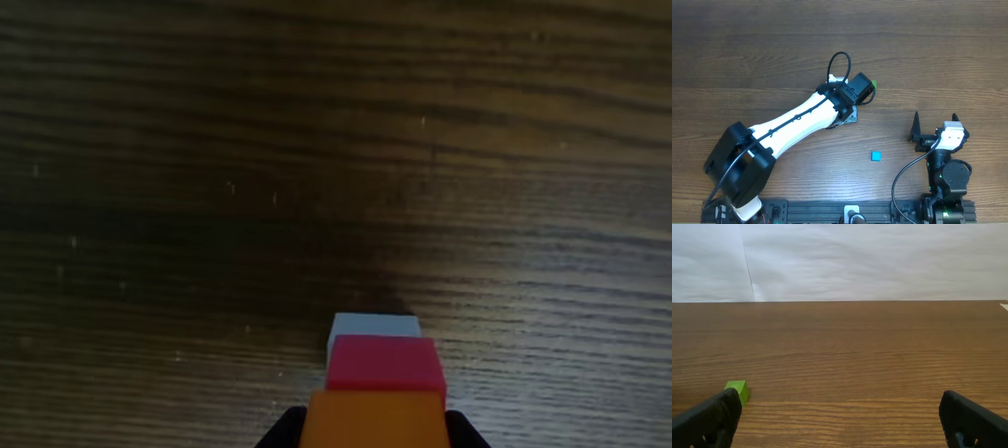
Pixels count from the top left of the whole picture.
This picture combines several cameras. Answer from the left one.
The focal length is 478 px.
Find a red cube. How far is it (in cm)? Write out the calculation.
Location: (385, 366)
Edge pixels: (330, 359), (441, 368)
Size in pixels = sqrt((441 - 330)**2 + (368 - 359)**2) = 111 px
Real size ~ 2.5 cm
Depth = focal length * real size / size in pixels = 478 * 2.5 / 111 = 10.8 cm
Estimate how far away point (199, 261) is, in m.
0.15
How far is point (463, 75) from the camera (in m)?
0.14
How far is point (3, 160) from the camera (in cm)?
14.5
